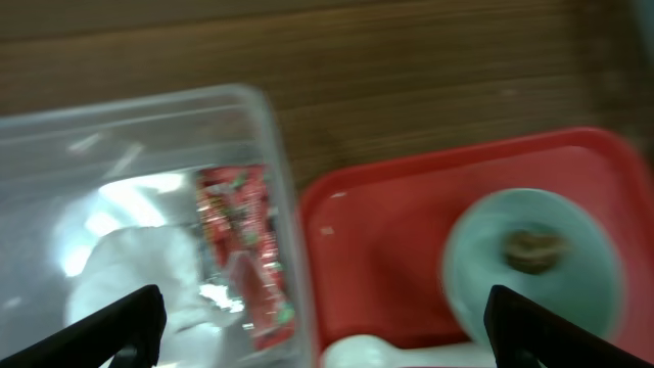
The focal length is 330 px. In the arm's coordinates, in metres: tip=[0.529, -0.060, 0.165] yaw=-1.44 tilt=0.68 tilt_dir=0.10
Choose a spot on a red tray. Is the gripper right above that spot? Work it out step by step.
Red tray: at (382, 209)
Going straight down, the gripper lands at: (320, 276)
Gap right in the picture ≈ 0.049 m
Gap up in the picture ≈ 0.054 m
Picture right, in the arm's axes = (cos(yaw), sin(yaw)) = (cos(-1.44), sin(-1.44)) = (0.130, -0.991)
Picture up, in the arm's axes = (-sin(yaw), cos(yaw)) = (0.991, 0.130)
Move = gap right · picture right + gap up · picture up = 0.049 · (0.130, -0.991) + 0.054 · (0.991, 0.130) = (0.060, -0.042) m
Goal = tip + move = (0.529, -0.060) + (0.060, -0.042) = (0.589, -0.102) m
Distance to move = √(0.060² + (-0.042)²) = 0.073 m
Lined up (within 0.02 m)? 0.073 ≥ 0.02, so no
